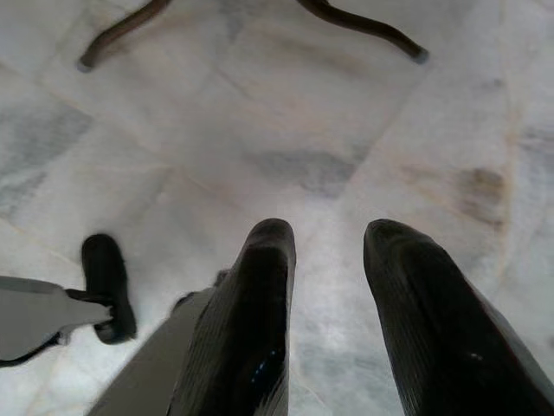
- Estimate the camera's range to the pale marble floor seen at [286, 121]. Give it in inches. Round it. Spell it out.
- Twenty-six inches.
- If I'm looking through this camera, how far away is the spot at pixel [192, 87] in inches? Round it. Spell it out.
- Twenty-six inches.
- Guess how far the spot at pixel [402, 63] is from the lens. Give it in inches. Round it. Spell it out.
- Twenty-six inches.
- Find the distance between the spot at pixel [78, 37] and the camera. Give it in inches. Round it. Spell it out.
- Twenty-six inches.
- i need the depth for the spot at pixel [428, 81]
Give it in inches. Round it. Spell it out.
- Twenty-six inches.
